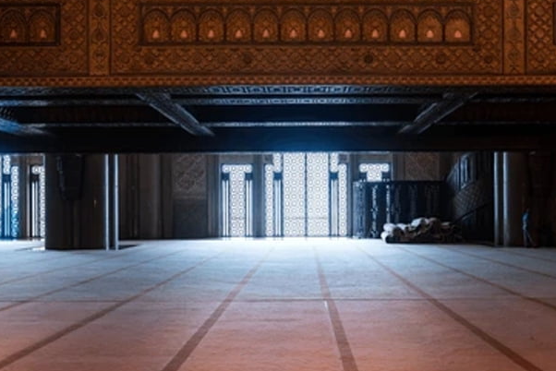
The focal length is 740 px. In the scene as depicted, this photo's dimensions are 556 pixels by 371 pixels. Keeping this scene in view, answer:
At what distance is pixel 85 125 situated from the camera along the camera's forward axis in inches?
322

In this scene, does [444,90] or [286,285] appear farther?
[286,285]

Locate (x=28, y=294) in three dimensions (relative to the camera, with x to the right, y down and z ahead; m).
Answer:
(-1.87, 0.82, 5.52)

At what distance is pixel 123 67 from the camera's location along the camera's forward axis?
14.7 feet

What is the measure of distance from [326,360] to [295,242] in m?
14.2

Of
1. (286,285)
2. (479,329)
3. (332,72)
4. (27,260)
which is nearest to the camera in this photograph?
(479,329)

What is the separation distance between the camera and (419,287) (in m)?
5.80

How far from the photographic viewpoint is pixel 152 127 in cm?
885

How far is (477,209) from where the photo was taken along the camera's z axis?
52.5 feet

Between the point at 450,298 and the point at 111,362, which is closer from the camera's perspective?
the point at 111,362

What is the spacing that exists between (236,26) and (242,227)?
18.0 metres

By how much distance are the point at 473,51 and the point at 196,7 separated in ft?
5.50

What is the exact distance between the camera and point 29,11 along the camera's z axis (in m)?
4.48

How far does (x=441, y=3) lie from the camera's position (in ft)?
14.6

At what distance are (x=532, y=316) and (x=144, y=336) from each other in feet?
7.01

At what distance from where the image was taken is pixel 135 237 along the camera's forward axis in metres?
21.1

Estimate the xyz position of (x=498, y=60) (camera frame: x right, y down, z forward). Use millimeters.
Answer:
(1322, -750, 4447)

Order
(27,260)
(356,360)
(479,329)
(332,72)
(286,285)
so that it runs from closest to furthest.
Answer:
(356,360) < (479,329) < (332,72) < (286,285) < (27,260)

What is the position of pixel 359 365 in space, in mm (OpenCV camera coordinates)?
(311, 683, 2779)

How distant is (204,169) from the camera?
22.3m

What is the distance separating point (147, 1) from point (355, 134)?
4512 mm

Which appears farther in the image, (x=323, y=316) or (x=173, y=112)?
(x=173, y=112)

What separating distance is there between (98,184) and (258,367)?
35.9ft
